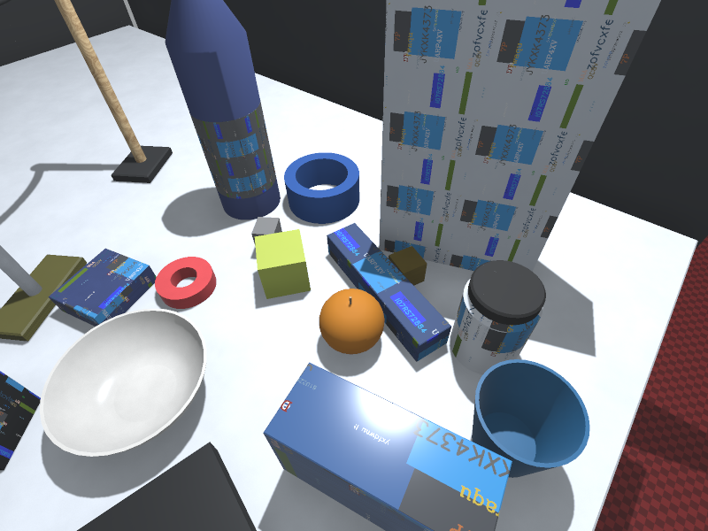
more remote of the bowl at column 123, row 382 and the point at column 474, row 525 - The bowl at column 123, row 382.
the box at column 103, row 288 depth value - 473 millimeters.
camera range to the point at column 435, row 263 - 524 millimeters.
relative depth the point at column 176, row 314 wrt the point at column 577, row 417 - 107 millimeters.
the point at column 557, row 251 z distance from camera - 532 millimeters.
